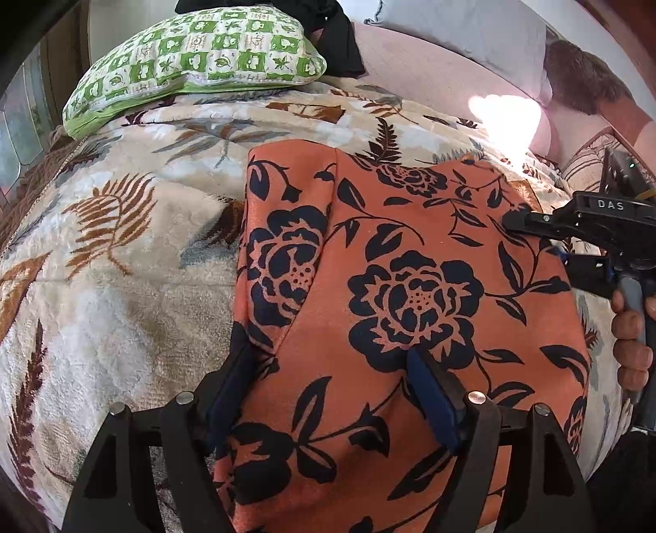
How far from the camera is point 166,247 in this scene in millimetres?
156

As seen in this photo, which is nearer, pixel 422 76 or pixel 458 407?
pixel 458 407

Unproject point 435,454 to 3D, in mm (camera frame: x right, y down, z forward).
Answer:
(49, 78, 86)

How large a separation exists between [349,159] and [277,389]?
0.539 feet

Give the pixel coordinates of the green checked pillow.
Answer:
(197, 61)

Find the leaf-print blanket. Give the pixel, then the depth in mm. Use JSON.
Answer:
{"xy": [123, 255], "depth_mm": 141}

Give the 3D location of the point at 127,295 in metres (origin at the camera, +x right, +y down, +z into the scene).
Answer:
(-0.126, 0.009, 0.123)

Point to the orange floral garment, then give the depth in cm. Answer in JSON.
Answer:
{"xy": [410, 288], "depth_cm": 13.0}

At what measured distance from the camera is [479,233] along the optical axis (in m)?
0.157

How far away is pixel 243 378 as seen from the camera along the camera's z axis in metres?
0.093

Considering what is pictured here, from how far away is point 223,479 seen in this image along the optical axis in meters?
0.075

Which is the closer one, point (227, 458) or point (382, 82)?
point (227, 458)

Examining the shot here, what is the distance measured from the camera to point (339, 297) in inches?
4.87

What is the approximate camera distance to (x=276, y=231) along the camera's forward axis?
13.2 cm

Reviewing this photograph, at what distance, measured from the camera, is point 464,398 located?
71 mm

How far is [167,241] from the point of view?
0.523 ft

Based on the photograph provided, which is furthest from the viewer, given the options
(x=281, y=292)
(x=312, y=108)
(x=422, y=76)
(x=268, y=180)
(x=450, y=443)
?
(x=422, y=76)

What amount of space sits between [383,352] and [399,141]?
0.327m

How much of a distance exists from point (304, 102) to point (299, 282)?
38.3cm

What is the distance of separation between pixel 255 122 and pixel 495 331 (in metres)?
0.347
